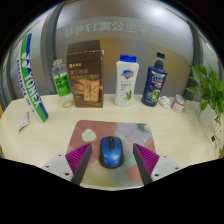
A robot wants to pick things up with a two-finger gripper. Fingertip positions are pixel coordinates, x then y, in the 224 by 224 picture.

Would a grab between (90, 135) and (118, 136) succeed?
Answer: No

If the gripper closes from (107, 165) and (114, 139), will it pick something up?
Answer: No

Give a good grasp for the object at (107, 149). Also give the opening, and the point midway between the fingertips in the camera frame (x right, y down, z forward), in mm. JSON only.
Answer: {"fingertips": [[95, 152], [127, 151]], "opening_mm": 82, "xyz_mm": [-2, 106, 210]}

